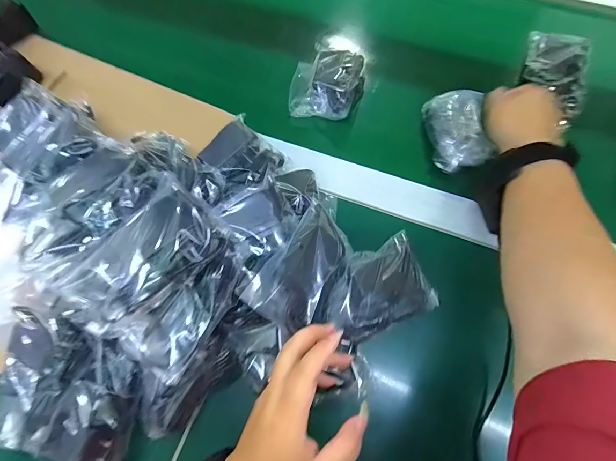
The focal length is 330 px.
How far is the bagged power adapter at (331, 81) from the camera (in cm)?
46.3
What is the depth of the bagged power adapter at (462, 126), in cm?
41.5
